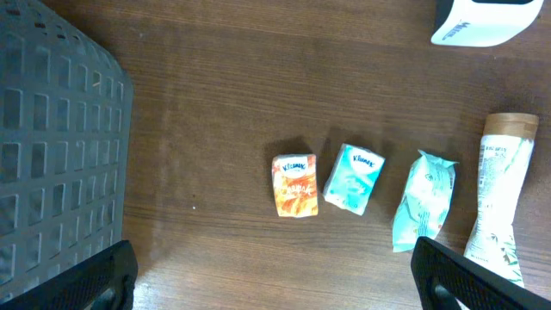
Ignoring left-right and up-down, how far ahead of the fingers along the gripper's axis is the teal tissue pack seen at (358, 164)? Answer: 22.9 cm
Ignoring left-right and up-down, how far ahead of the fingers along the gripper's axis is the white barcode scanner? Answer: 26.4 cm
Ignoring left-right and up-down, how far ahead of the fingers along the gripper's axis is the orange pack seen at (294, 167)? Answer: 23.2 cm
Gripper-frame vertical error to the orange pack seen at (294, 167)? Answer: down by 9.2 cm
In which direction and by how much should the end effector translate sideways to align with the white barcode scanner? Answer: right by 21.8 cm
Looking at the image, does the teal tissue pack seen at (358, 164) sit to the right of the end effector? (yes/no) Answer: yes
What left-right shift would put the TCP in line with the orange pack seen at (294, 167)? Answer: right by 2.1 cm
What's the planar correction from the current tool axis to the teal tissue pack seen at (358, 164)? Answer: right by 9.9 cm, down by 8.6 cm
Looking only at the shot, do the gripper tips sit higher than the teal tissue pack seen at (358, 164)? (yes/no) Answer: no
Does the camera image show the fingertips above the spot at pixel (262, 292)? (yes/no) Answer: yes
